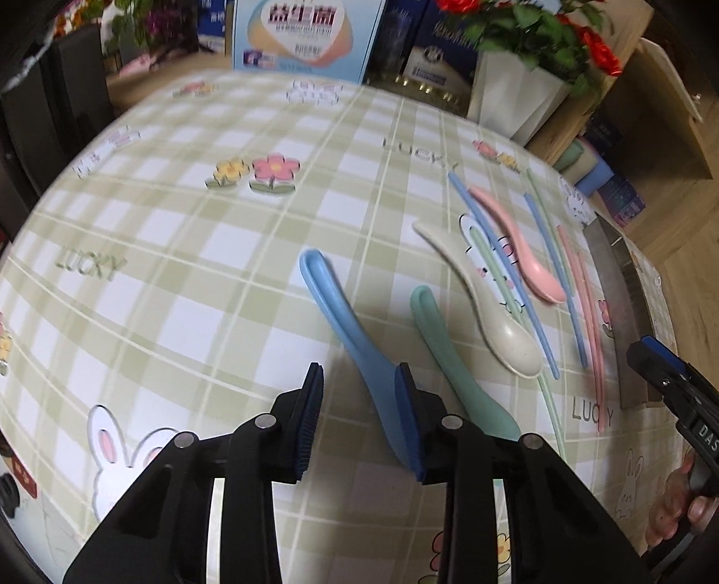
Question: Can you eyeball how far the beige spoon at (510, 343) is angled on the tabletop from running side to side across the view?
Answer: 59°

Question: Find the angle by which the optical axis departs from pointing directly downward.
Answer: 31°

